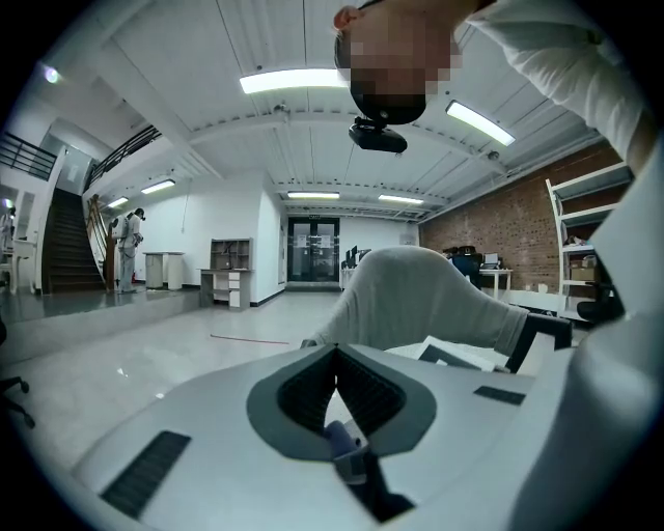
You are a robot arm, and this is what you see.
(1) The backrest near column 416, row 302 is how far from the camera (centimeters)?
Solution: Roughly 37.2 cm from the viewpoint.
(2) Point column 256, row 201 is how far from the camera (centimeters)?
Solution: Roughly 276.6 cm from the viewpoint.
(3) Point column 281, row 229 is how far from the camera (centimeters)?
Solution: Roughly 425.2 cm from the viewpoint.
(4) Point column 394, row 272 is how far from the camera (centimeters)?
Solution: Roughly 39.2 cm from the viewpoint.
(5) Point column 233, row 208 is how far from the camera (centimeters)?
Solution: Roughly 269.8 cm from the viewpoint.
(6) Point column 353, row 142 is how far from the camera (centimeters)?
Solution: Roughly 222.6 cm from the viewpoint.
